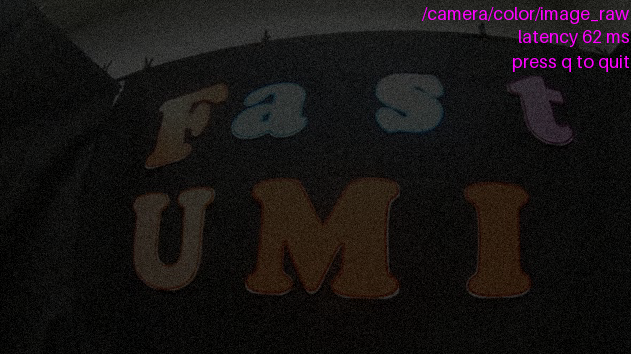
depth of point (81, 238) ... 105.9 centimeters
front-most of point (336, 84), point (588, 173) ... point (588, 173)
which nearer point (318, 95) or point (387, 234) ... point (387, 234)
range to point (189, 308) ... 84.5 centimeters
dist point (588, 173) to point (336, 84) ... 82.3 centimeters
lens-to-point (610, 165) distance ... 76.0 centimeters
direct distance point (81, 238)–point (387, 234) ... 107.3 centimeters
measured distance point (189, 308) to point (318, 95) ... 81.0 centimeters
